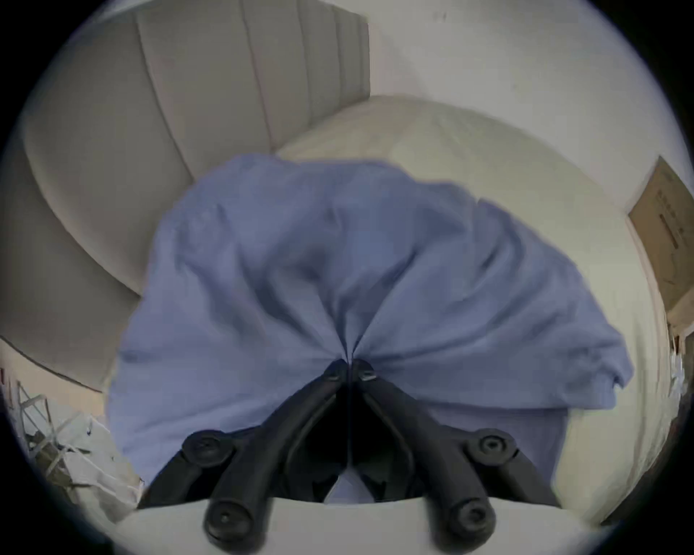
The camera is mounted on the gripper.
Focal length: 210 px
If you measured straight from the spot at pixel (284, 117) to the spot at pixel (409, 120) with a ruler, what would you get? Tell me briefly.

Somewhere around 30.6 cm.

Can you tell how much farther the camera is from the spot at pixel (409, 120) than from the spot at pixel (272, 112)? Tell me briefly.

My estimate is 13.7 cm.

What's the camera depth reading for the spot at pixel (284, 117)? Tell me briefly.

About 29.2 cm.

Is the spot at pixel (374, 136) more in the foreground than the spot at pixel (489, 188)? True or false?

False

